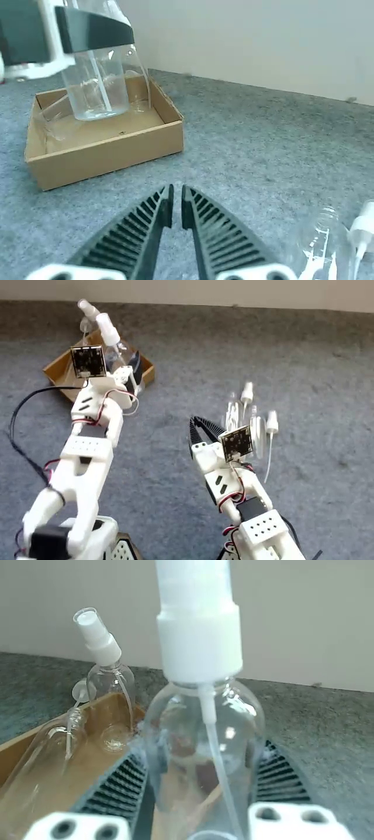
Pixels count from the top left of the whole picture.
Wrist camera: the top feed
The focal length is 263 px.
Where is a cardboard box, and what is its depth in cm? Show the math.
Pixel: (106, 152)
Opposite edges: (26, 146), (173, 104)
Apparent size = sqrt((173 - 26)^2 + (146 - 104)^2) = 153 px
Actual size ≈ 15.6 cm
Distance = focal length * actual size / apparent size = 263 * 15.6 / 153 = 26.8 cm
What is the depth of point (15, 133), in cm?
34.6
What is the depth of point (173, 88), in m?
0.440
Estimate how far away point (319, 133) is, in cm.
32.9
